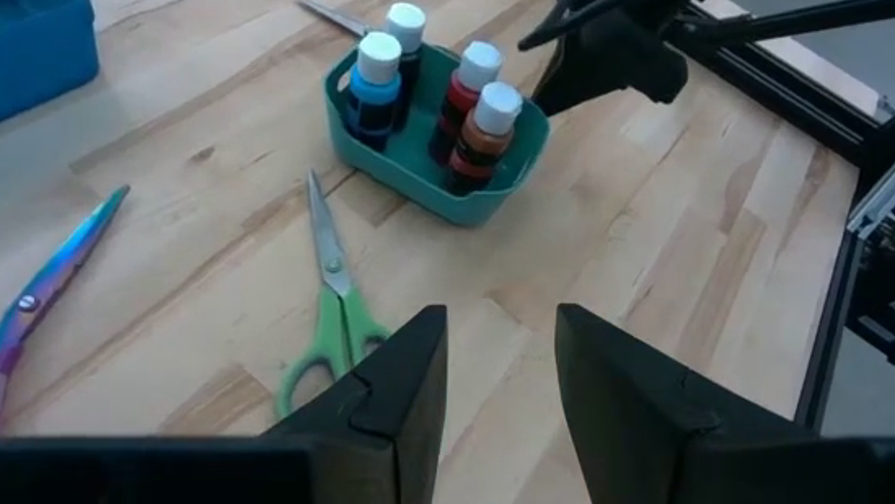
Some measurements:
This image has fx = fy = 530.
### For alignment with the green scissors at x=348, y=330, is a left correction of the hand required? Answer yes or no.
Yes.

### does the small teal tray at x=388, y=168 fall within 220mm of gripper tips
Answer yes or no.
No.

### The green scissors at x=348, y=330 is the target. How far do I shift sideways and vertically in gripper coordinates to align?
Left: 7.8cm; down: 11.4cm.

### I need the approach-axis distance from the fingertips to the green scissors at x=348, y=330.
About 19.1cm.

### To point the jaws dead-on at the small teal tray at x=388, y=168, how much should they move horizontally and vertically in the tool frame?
Left: 5.8cm; down: 3.0cm.

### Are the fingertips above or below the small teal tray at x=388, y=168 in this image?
Below.

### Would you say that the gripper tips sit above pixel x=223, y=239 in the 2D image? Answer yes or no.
No.

